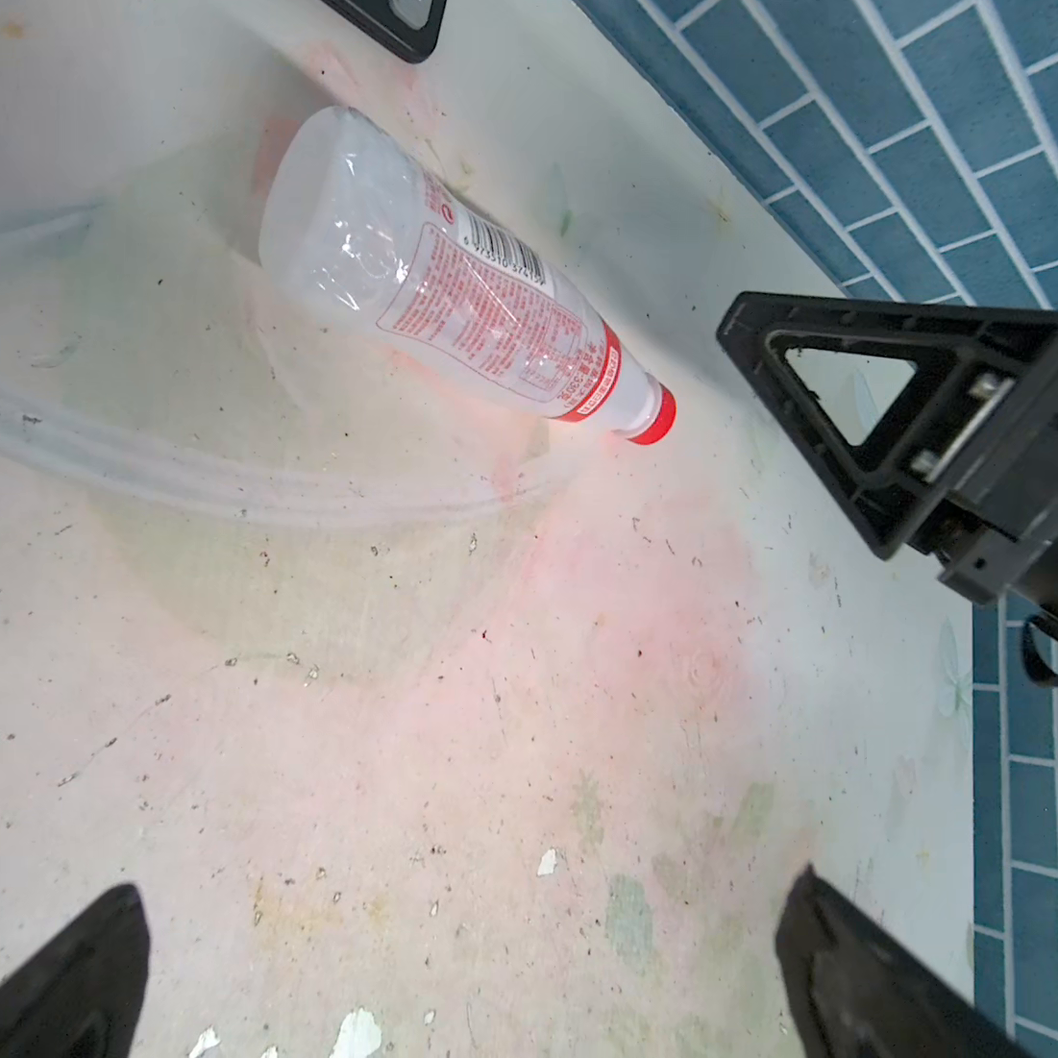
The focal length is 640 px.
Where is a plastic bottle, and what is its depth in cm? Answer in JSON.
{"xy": [380, 251], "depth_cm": 18.7}
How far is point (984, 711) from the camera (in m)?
0.67
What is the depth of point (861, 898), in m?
0.46
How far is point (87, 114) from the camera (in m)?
0.20
